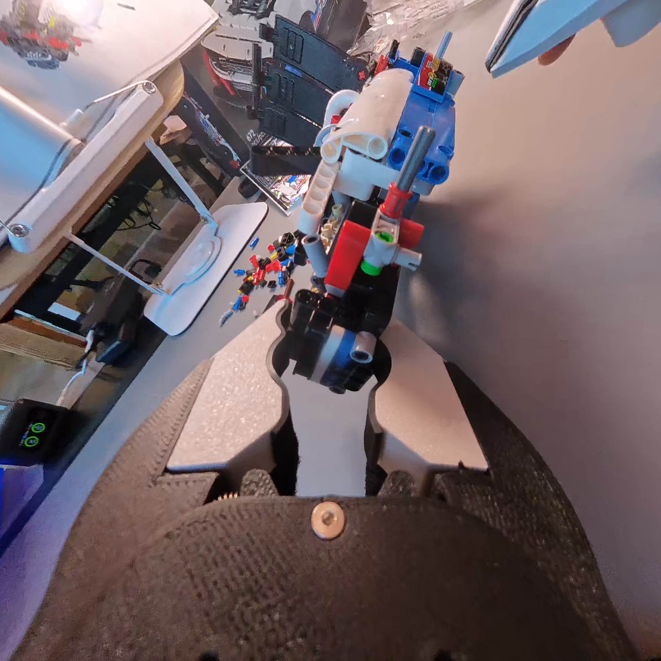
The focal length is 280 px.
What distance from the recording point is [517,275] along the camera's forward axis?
171 millimetres

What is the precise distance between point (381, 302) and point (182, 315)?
34.9 cm

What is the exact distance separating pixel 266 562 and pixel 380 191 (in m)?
0.117

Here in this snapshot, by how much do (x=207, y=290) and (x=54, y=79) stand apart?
229 mm

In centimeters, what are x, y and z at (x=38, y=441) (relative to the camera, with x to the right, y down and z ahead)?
(-39.0, 14.8, 37.0)

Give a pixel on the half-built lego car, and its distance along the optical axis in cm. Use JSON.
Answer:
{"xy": [379, 171], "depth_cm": 10.2}

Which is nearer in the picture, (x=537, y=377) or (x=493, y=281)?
(x=537, y=377)

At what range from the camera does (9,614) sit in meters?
0.265

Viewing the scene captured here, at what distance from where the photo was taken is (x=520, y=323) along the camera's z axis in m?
0.158

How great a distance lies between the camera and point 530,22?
0.123 metres

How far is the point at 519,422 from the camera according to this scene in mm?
138

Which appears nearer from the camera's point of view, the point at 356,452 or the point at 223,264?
the point at 356,452

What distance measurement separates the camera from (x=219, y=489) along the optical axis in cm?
6.0

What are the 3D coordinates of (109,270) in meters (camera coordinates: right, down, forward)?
(-2.689, -0.726, 3.372)

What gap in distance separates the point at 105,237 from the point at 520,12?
1727 mm

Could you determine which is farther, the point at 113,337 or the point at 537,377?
the point at 113,337

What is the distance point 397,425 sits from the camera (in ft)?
0.237

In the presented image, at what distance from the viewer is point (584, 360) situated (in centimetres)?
13.5
